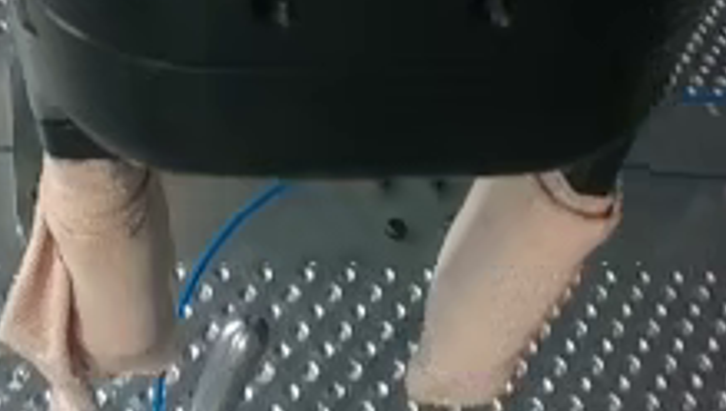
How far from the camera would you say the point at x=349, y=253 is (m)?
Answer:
That's 0.471 metres.
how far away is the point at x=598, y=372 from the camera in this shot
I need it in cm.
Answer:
47.5 centimetres from the camera.
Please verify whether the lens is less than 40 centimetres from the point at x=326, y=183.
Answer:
No.
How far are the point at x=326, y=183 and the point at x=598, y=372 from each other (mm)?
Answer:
Just about 154 millimetres.
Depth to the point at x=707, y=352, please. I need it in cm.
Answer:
50.5 centimetres, roughly.
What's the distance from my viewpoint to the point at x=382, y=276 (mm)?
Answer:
That's 470 millimetres.
